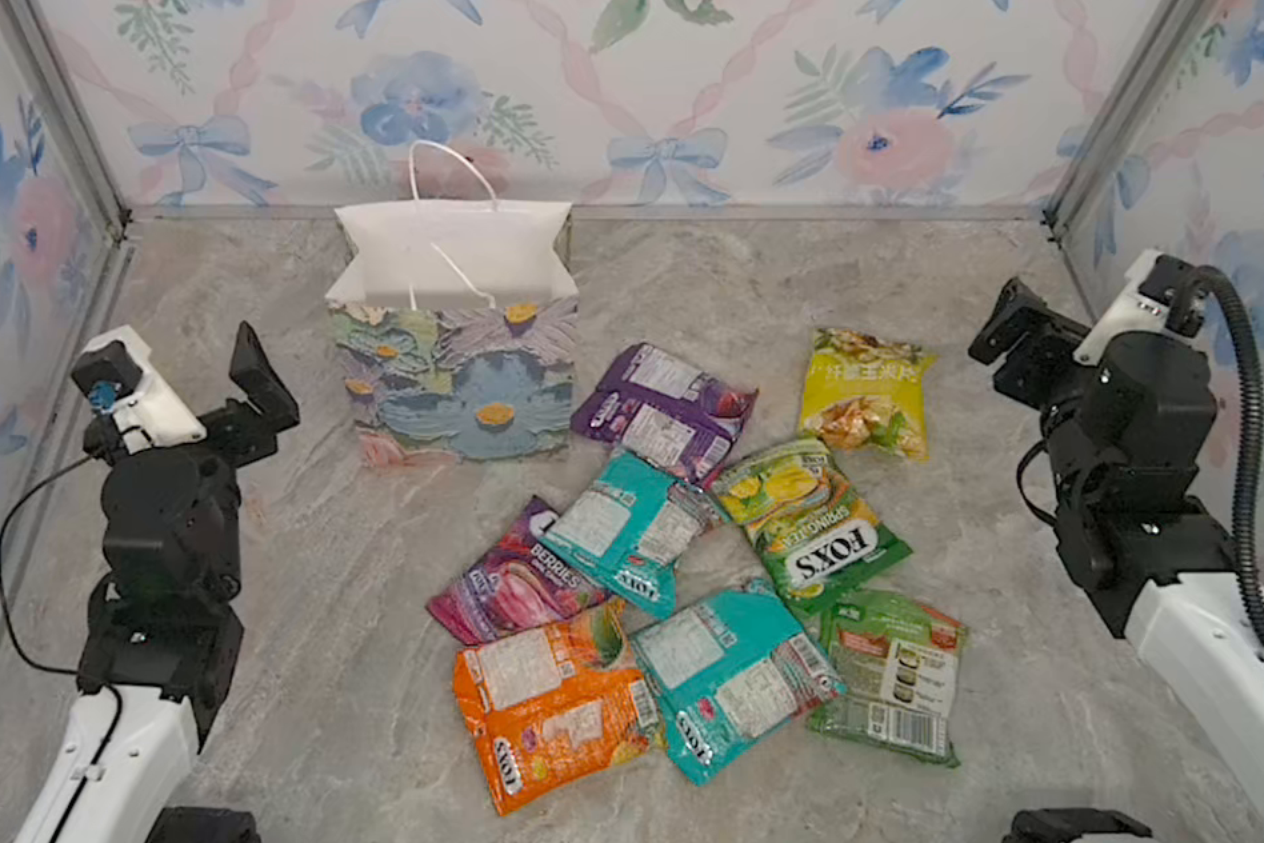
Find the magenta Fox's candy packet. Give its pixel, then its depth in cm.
(520, 582), 89.6 cm
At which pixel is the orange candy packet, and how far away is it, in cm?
(544, 708), 82.5 cm
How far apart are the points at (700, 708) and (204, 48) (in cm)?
83.8
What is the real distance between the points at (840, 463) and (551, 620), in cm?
34.1
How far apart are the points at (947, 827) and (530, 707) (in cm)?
34.8
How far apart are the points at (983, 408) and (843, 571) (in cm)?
27.1
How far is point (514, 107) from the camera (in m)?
1.156
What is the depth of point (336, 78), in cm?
112.1
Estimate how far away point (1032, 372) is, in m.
0.727
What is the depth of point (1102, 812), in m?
0.686
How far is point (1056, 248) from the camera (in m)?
1.228
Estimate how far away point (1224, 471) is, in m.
0.992
